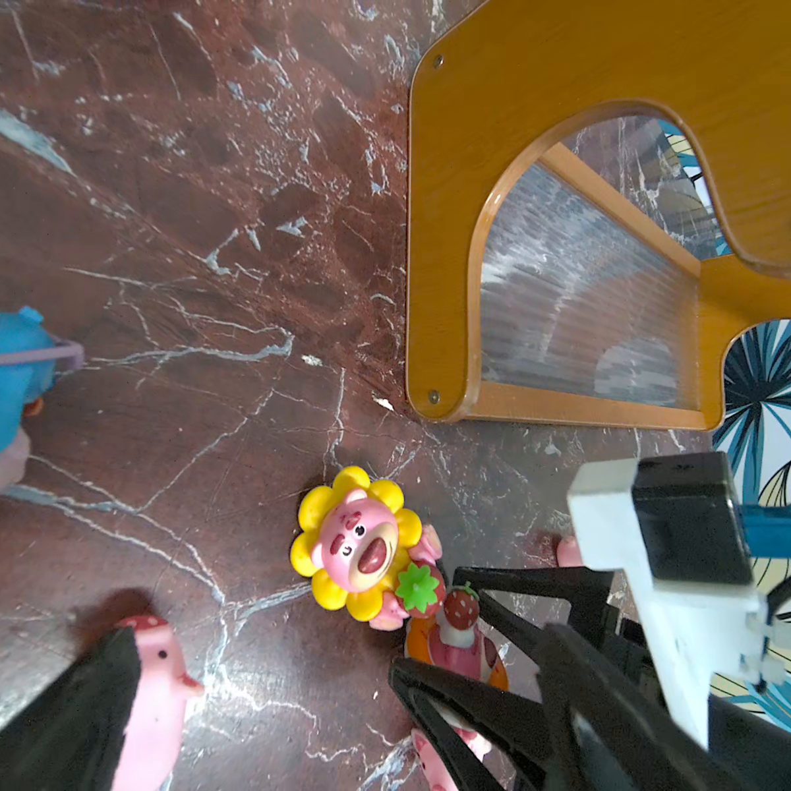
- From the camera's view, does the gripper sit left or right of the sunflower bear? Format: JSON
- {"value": "left"}
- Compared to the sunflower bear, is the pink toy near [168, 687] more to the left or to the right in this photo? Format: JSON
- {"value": "left"}
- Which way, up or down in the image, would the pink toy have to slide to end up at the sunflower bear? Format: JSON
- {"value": "up"}
